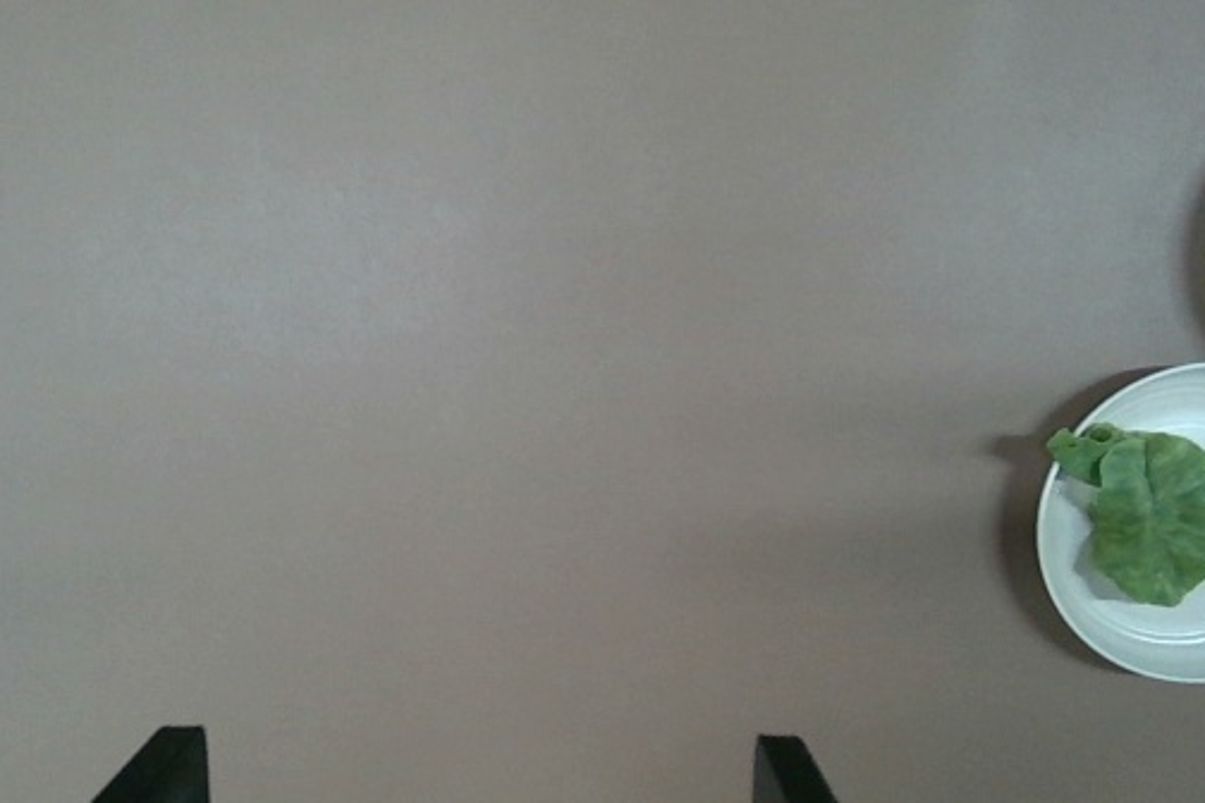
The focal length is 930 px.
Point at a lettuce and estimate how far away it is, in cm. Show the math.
Position in the image: (1158, 517)
Edges: (1095, 427), (1202, 580)
Size in pixels = sqrt((1202 - 1095)^2 + (580 - 427)^2) = 187 px
Physical size: about 11.3 cm
Distance = focal length * physical size / size in pixels = 930 * 11.3 / 187 = 56.2 cm
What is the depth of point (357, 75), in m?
0.585
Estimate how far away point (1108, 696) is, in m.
0.597
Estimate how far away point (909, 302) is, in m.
0.578
